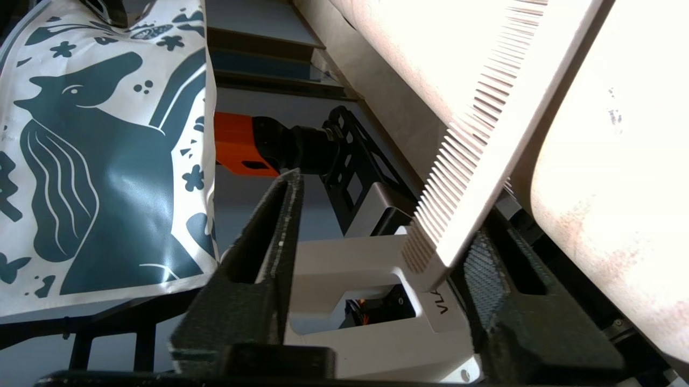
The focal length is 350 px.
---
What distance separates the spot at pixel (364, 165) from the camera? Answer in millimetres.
It's about 596 mm away.
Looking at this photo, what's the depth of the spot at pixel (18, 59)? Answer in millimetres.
Close to 181 mm.
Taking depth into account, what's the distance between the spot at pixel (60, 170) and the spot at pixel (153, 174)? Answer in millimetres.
Roughly 43 mm in a straight line.
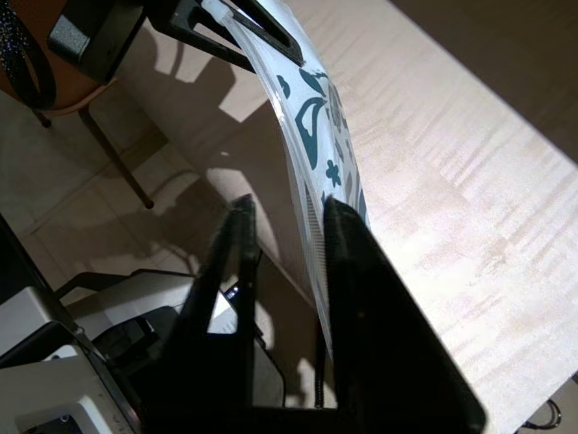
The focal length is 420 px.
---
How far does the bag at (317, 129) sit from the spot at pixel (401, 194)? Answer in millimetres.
158 mm
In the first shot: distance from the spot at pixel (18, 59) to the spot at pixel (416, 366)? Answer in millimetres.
They're about 363 mm apart.
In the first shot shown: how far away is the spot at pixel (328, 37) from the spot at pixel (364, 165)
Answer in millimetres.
roughly 1682 mm
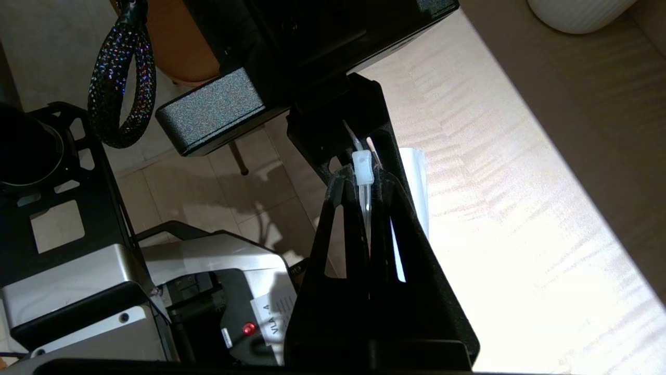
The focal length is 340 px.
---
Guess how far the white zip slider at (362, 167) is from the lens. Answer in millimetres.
The depth is 109 mm.
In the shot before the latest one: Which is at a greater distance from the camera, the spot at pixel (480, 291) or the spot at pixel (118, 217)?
The spot at pixel (118, 217), I'd say.
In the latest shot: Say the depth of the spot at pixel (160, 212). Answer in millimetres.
Close to 1035 mm.
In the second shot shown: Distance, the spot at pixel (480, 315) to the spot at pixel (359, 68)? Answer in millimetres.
Close to 208 mm.
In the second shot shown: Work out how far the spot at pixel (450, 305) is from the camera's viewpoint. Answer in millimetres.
It's about 302 mm away.
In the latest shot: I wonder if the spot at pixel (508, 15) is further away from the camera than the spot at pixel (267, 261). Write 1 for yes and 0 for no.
0
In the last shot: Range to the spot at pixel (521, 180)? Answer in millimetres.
I'd estimate 279 mm.
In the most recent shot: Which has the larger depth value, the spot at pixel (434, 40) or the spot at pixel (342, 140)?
The spot at pixel (434, 40) is more distant.
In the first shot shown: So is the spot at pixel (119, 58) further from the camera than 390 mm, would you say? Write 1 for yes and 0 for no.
0
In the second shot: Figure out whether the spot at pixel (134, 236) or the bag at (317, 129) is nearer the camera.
Closer: the bag at (317, 129)
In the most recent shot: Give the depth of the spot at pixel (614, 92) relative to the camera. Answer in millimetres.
The camera is 303 mm from the spot at pixel (614, 92).
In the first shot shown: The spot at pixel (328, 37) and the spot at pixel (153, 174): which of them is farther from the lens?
the spot at pixel (328, 37)
